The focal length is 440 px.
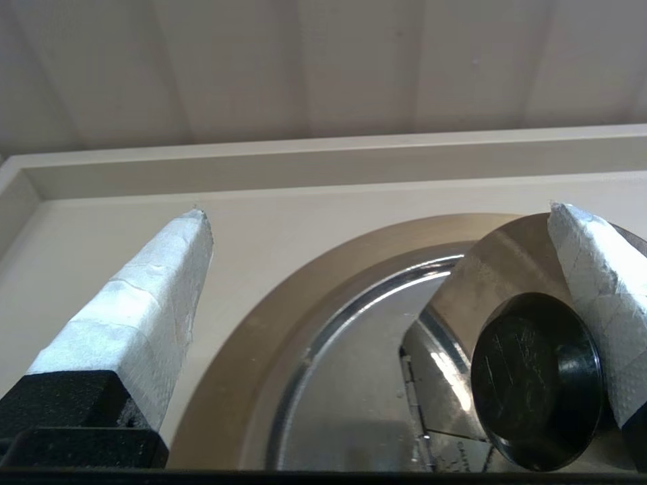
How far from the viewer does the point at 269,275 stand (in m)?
0.224

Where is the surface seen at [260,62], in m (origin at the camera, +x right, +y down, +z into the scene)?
(-0.043, -0.123, 0.303)

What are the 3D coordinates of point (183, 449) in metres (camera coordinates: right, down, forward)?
(-0.050, 0.074, 0.158)

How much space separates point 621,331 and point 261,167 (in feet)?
0.761

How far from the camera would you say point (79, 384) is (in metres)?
0.082

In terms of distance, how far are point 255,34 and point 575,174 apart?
224 mm

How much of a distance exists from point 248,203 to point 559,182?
0.192m

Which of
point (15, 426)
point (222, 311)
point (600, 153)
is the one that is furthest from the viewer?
point (600, 153)

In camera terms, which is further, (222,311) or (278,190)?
(278,190)

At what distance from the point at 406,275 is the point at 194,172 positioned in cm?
17.0

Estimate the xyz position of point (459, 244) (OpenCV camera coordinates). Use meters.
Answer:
(0.067, 0.001, 0.215)

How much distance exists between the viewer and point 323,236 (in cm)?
24.2

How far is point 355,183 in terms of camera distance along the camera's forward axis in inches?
11.21

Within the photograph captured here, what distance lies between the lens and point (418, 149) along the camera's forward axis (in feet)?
0.915

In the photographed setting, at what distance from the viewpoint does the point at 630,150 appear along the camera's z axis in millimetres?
263

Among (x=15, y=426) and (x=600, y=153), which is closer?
(x=15, y=426)

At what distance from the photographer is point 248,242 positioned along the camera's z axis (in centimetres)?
24.4

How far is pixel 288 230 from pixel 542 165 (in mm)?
165

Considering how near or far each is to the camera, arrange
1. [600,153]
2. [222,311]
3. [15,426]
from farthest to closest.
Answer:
[600,153], [222,311], [15,426]

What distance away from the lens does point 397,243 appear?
0.221 metres

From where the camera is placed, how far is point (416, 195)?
0.267 meters
